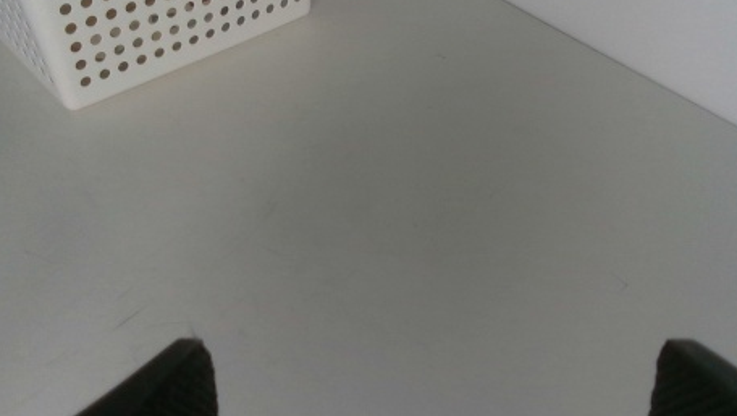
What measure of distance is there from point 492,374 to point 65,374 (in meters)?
0.250

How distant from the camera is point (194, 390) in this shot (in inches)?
4.15

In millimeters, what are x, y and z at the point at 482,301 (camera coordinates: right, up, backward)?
(75, -61, -478)

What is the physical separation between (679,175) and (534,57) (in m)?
0.177

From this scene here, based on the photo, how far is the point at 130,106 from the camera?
60.4cm

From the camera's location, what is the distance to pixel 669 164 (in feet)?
1.867

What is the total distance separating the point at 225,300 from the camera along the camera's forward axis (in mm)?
475

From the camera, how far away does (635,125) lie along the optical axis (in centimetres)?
60.1

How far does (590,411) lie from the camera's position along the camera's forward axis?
425 millimetres

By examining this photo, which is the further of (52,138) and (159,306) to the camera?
(52,138)

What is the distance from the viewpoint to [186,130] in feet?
1.921

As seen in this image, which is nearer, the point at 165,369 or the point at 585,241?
the point at 165,369

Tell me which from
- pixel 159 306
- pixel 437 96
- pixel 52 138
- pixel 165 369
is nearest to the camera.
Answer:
pixel 165 369

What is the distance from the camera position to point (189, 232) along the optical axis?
512 mm

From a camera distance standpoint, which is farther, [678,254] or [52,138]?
[52,138]

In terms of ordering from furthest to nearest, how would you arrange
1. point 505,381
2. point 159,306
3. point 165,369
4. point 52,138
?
point 52,138 → point 159,306 → point 505,381 → point 165,369

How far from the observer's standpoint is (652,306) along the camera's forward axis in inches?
18.74

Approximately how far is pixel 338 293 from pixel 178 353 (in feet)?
1.226

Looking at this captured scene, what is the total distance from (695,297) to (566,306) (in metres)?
0.088

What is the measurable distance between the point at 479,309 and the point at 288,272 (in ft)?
0.421

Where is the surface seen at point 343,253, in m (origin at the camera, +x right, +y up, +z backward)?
(-0.017, -0.031, -0.503)

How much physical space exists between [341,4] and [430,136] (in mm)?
209

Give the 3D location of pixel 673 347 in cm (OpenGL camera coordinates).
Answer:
(4.7, -2.1, -11.1)
